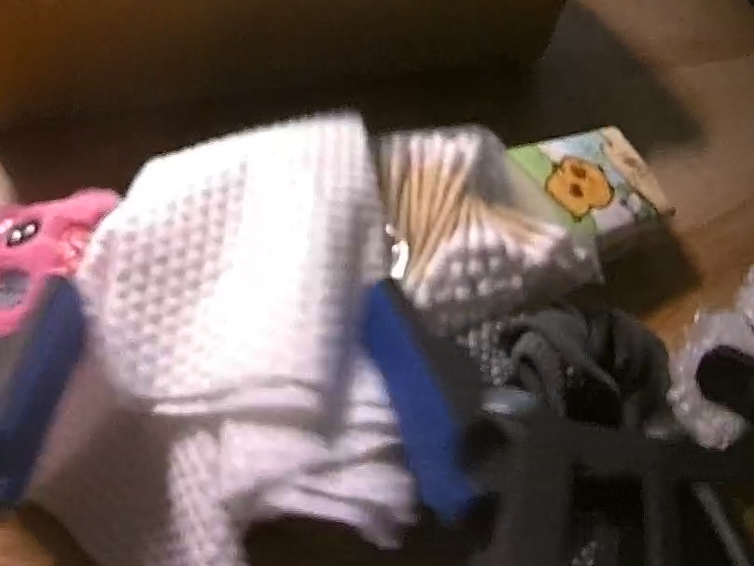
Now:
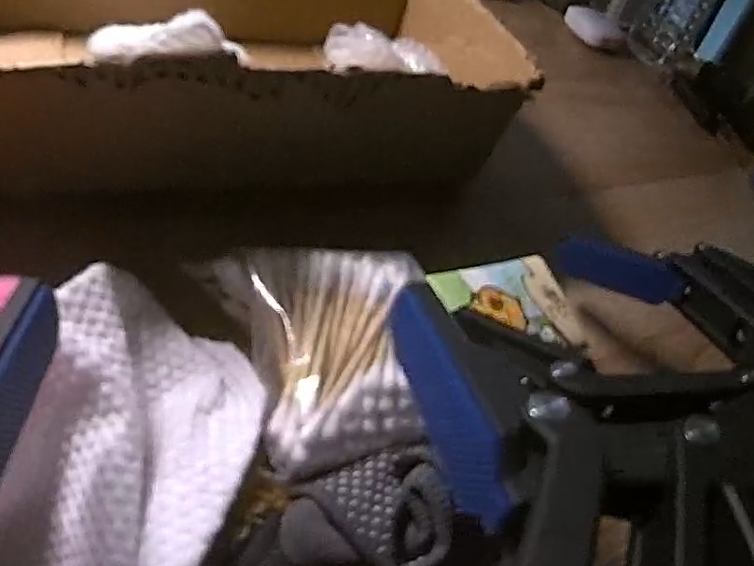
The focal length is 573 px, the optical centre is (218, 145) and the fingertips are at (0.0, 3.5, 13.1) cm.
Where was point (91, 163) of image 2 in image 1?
[154, 72]
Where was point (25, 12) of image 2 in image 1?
out of view
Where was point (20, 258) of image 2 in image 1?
[93, 177]
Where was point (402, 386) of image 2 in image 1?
[491, 248]
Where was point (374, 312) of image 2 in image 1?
[451, 182]
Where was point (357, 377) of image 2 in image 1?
[442, 245]
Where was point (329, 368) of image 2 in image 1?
[414, 237]
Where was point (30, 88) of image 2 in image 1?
[82, 1]
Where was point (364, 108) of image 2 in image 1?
out of view
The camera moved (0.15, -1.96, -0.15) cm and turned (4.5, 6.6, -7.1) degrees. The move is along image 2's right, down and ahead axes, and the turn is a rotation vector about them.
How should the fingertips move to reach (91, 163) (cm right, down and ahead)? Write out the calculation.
Match in image 1: (154, 72)
Lens distortion: small
With the camera's turn undone = (154, 72) rotated by (-4.5, -6.6, 7.1) degrees = (94, 105)
Parallax in y = 105 − 163 = -58 px
Pixels from centre = 105 − 145 = -40 px
Depth = (focal length × move down − pixels from centre × move ahead) / parallax = (573 × (-1.96) − (-40) × (-0.15)) / (-58) = (-1123.08 − 6) / (-58) = -1129.08 / (-58) = 19.5 cm
Right of the camera = (x − centre x) × depth / focal length = (91 − 218) × 19.5 / 573 = -4.3 cm
Down from the camera = (y − centre y) × depth / focal length = (163 − 145) × 19.5 / 573 = 0.6 cm
Offset = (right, down, depth) − fingertips = (-4.3, 0.6, 19.5) − (0.0, 3.5, 13.1) = (-4.3, -2.9, 6.4) cm
Would closing now pinch that exact spot? no
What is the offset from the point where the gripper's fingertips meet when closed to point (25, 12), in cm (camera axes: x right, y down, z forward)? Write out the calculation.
Match in image 1: out of view, so can't triangulate
Depth by eye ≈ 27.8 cm
Right of the camera ≈ -9.9 cm
Down from the camera ≈ -6.8 cm
Offset = (right, down, depth) − fingertips = (-9.9, -6.8, 27.8) − (0.0, 3.5, 13.1) = (-9.9, -10.3, 14.7) cm
Would closing now pinch that exact spot? no
